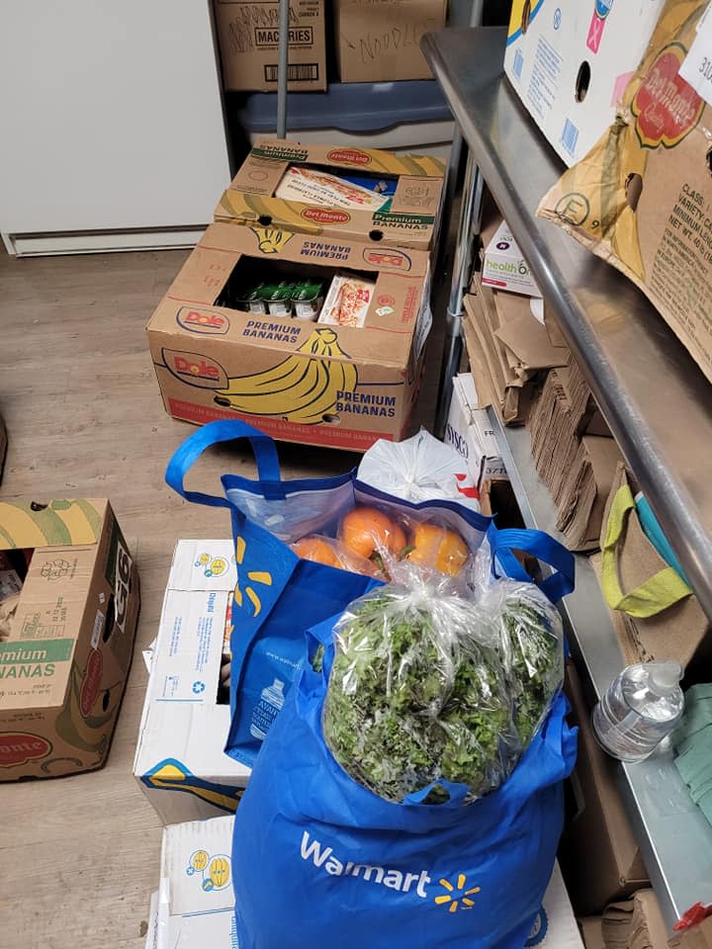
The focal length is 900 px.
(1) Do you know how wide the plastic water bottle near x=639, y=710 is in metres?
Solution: 0.07 meters
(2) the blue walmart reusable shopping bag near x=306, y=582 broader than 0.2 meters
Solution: yes
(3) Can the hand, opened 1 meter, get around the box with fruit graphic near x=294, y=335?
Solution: yes
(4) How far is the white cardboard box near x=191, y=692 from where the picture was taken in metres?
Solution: 1.20 meters
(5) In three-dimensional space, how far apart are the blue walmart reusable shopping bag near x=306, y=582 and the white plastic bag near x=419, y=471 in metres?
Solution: 0.37 meters
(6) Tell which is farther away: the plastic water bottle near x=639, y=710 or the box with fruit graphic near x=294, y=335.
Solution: the box with fruit graphic
